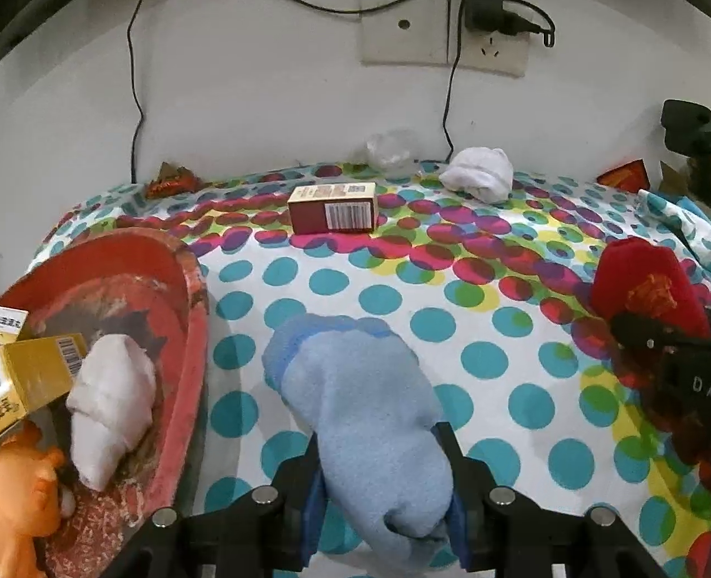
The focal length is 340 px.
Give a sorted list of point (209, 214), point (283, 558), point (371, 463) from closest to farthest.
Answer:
point (283, 558) < point (371, 463) < point (209, 214)

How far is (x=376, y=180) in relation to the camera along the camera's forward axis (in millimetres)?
318

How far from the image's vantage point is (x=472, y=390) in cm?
14.3

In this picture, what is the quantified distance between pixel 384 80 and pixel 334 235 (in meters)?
0.18

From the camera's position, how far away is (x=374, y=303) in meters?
0.19

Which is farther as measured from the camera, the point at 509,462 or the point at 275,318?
the point at 275,318

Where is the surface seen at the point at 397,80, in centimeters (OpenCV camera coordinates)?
(3.7, -21.2, 29.7)

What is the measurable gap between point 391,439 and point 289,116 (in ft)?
1.11

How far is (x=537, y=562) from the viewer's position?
4.2cm

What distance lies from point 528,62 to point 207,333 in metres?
0.37

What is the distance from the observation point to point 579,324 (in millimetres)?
169

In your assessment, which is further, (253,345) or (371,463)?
(253,345)

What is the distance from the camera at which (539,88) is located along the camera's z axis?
0.28m

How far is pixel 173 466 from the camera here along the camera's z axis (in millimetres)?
85

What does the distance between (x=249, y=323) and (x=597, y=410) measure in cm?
18.9

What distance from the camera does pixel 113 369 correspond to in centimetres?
12.3

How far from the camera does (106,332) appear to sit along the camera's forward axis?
0.613 ft

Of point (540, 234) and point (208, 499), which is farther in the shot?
point (540, 234)

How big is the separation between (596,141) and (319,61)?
1.065 ft

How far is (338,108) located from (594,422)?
34.2 cm

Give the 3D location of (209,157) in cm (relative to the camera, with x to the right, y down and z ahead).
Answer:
(-16.8, -15.6, 34.9)

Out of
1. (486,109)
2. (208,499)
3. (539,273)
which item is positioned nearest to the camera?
(208,499)

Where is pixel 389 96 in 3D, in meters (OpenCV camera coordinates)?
(0.030, -0.198, 0.309)
